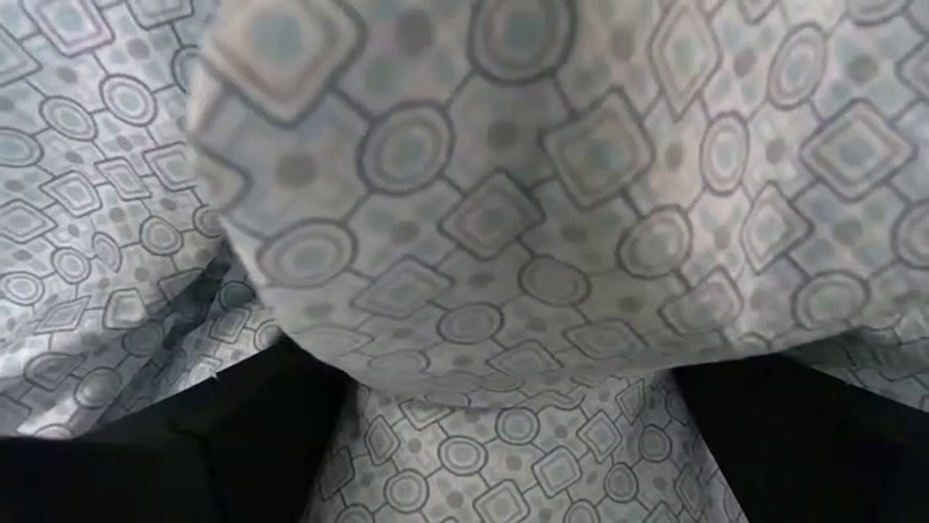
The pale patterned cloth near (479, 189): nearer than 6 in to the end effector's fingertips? Yep
